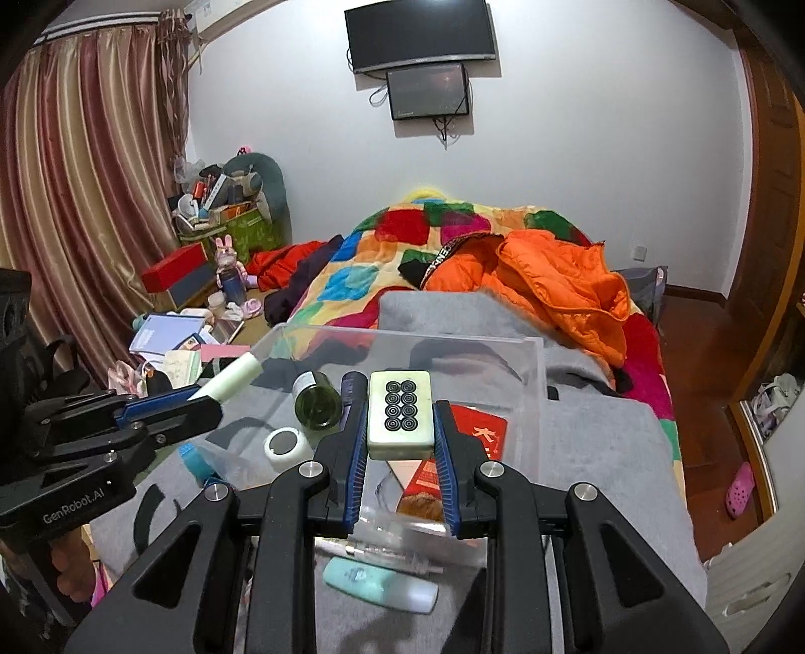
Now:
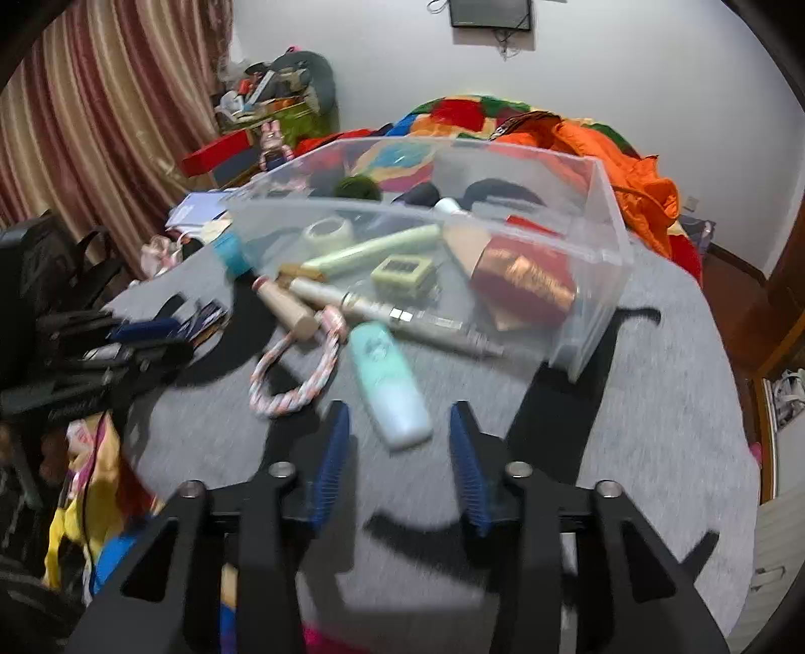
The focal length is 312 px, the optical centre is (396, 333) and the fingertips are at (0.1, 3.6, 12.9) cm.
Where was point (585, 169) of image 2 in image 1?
[527, 351]
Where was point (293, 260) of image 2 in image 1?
[258, 475]
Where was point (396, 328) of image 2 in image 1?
[353, 558]
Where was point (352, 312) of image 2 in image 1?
[316, 546]
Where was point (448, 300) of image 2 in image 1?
[390, 529]
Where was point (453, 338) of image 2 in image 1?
[400, 565]
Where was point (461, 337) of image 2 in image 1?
[406, 564]
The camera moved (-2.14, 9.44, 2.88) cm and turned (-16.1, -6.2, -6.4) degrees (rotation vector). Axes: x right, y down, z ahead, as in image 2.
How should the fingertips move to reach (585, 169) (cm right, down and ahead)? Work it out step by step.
In image 1: (527, 351)
Lens distortion: too large to triangulate
Depth ≈ 18.9 cm
Right of the camera ≈ 15.2 cm
Down from the camera ≈ -13.1 cm
From the fingertips = (right, down, depth) − fingertips = (15.2, -13.1, 18.9) − (0.1, 3.6, 12.9) = (15.1, -16.7, 6.0) cm
If I closed now, would that point be between the fingertips? no
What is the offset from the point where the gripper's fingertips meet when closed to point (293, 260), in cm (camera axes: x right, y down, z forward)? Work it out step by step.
In image 1: (258, 475)
Lens distortion: too large to triangulate
Depth ≈ 19.8 cm
Right of the camera ≈ -6.9 cm
Down from the camera ≈ -4.9 cm
From the fingertips = (right, down, depth) − fingertips = (-6.9, -4.9, 19.8) − (0.1, 3.6, 12.9) = (-7.0, -8.5, 6.9) cm
If I closed now, would that point be between the fingertips? no
